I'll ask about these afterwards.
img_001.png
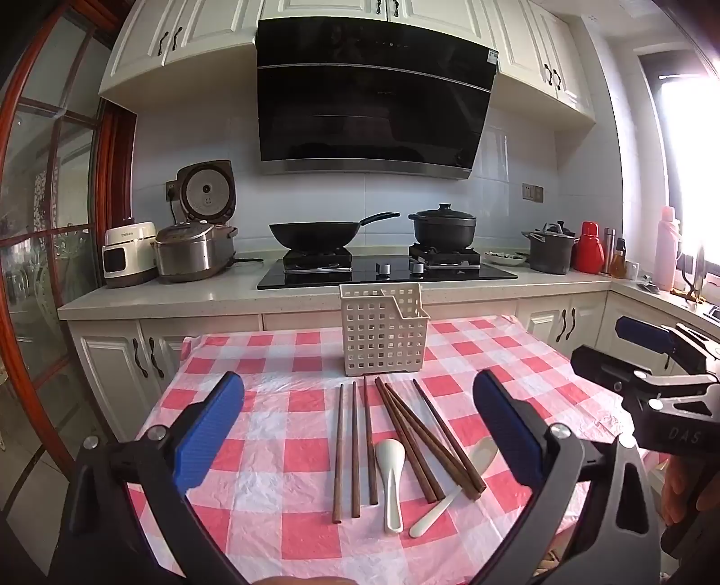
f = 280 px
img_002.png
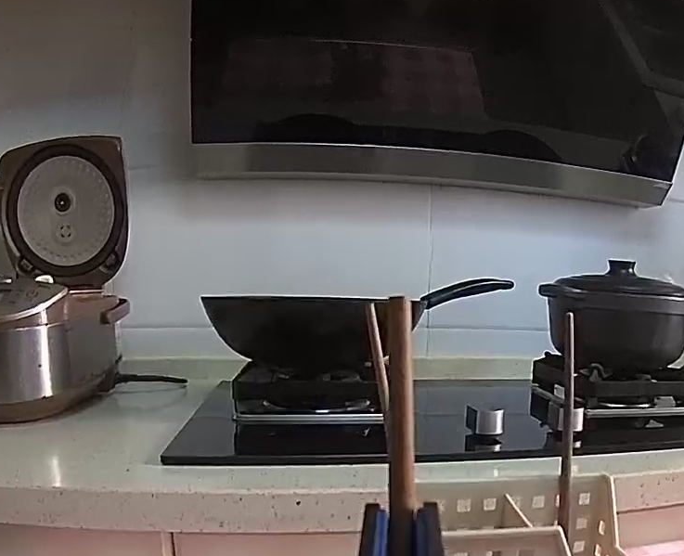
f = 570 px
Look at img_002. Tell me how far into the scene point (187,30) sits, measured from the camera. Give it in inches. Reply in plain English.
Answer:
Estimated at 41.4 in.
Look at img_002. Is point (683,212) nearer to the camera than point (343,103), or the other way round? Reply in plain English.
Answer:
Looks like point (343,103).
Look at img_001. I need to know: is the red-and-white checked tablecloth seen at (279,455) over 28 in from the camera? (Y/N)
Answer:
N
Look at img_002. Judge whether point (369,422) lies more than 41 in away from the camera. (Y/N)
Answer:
N
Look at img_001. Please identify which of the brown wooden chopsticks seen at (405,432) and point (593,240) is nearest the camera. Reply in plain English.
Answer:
Looks like the brown wooden chopsticks seen at (405,432).
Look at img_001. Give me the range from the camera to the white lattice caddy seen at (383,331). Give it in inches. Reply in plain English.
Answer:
Approximately 17.8 in.
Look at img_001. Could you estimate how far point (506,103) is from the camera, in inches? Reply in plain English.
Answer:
I'd estimate 40.4 in.
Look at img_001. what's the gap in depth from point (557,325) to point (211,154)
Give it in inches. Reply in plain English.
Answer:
Point (211,154) sits 6.2 in further back.
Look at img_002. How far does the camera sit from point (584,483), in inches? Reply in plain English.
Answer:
Point (584,483) sits about 13.1 in away.
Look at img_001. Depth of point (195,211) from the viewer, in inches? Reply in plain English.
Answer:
38.7 in.
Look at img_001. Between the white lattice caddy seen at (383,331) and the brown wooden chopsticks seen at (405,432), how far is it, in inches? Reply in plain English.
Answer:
Roughly 6.9 in in a straight line.
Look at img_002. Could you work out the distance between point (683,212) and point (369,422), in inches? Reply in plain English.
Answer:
It's about 36.3 in.
